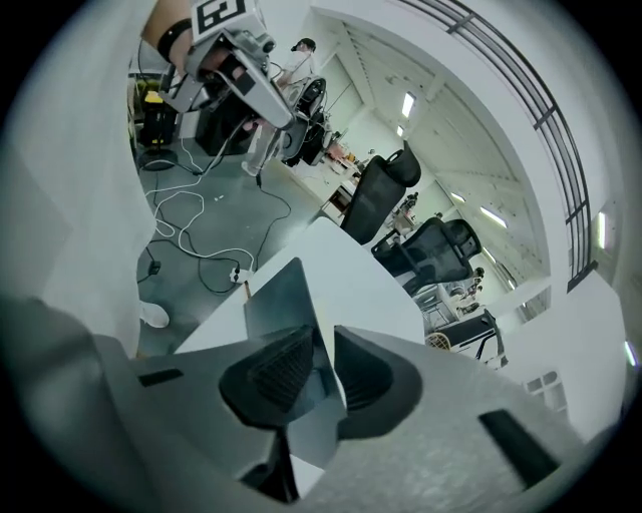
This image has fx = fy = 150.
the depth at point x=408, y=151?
About 0.595 meters from the camera.
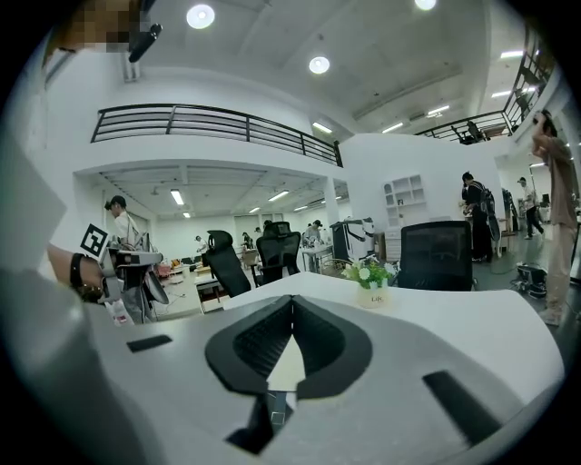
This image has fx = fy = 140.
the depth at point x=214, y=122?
About 2.079 meters from the camera.
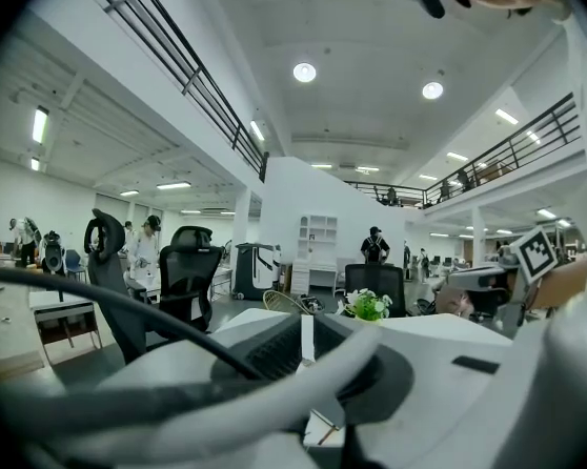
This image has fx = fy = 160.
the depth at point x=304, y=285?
About 3.463 meters from the camera.
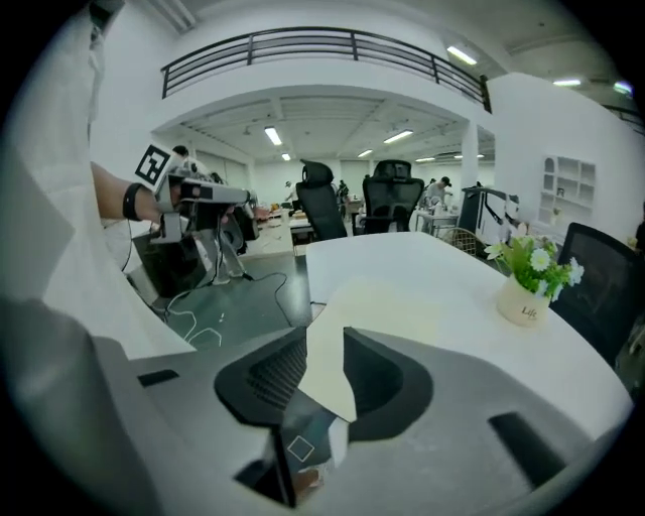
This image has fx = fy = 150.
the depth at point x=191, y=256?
About 1.737 meters from the camera.
